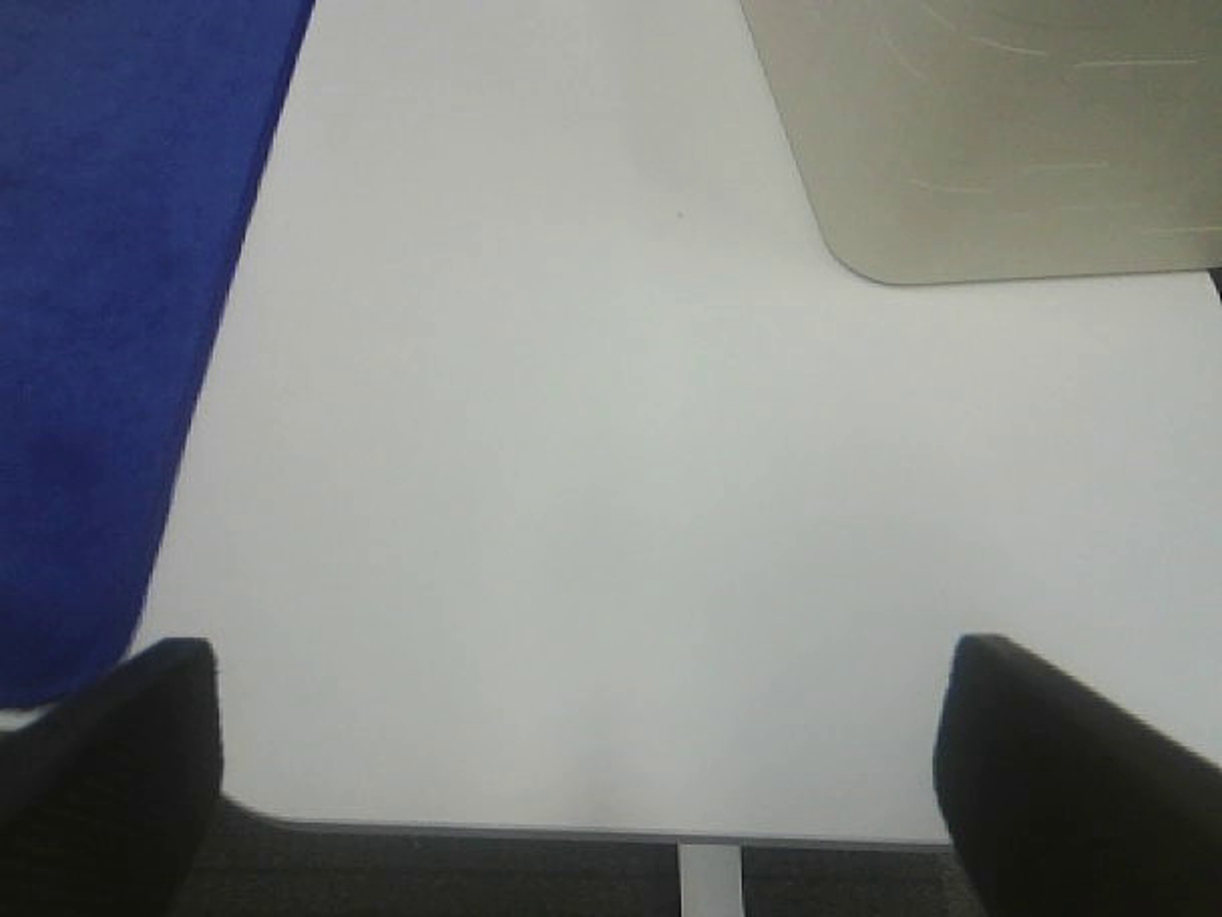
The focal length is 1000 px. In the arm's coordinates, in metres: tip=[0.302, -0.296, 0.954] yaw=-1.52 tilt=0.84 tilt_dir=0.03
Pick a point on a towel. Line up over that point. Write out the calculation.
Towel: pixel (77, 322)
Spot straight below the gripper: (543, 868)
Gap right in the image ≈ -0.189 m
Gap up in the image ≈ 0.201 m
Image right, in the arm's axes = (cos(yaw), sin(yaw)) = (cos(-1.52), sin(-1.52)) = (0.051, -0.999)
Image up, in the arm's axes = (-sin(yaw), cos(yaw)) = (0.999, 0.051)
Move = gap right × image right + gap up × image up = -0.189 × (0.051, -0.999) + 0.201 × (0.999, 0.051) = (0.191, 0.199) m
New position = tip + move = (0.302, -0.296) + (0.191, 0.199) = (0.493, -0.097) m
Distance to move = √(0.191² + 0.199²) = 0.276 m
Lined up to begin with (within 0.02 m)? 0.276 ≥ 0.02, so no
